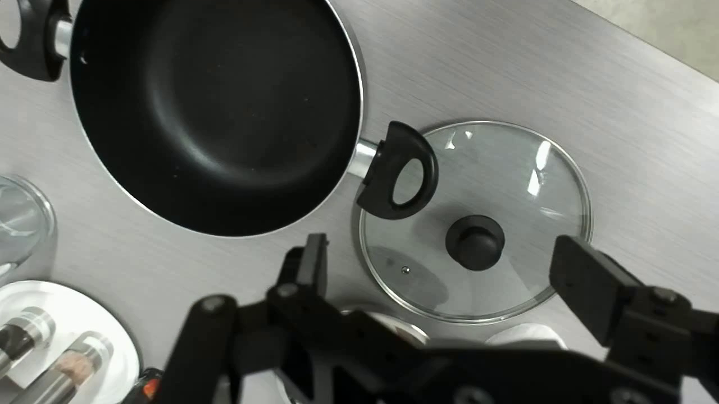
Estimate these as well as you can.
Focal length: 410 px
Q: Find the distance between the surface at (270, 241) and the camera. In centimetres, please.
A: ~49.7 centimetres
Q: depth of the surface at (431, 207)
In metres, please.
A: ~0.460 metres
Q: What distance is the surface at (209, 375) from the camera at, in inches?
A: ~3.4 inches
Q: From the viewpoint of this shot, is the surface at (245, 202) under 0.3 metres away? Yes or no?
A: No
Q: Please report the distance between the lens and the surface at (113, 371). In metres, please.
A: ~0.577 metres
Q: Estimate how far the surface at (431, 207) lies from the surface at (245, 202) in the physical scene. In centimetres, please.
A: ~20.4 centimetres
